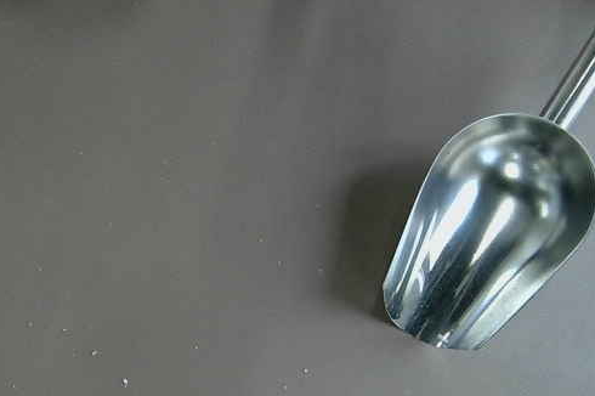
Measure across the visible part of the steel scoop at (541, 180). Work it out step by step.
Physical size: about 8.8 cm
Endpoints: (480, 121), (589, 226)
Apparent size = sqrt((589 - 480)^2 + (226 - 121)^2) = 151 px
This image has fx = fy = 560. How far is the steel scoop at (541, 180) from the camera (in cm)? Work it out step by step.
Distance = focal length * physical size / apparent size = 560 * 8.8 / 151 = 32.6 cm
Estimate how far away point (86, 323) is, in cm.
36.0
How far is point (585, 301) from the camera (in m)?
0.362
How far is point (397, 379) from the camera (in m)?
0.355
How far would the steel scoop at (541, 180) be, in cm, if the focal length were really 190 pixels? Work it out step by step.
Distance = focal length * physical size / apparent size = 190 * 8.8 / 151 = 11.1 cm
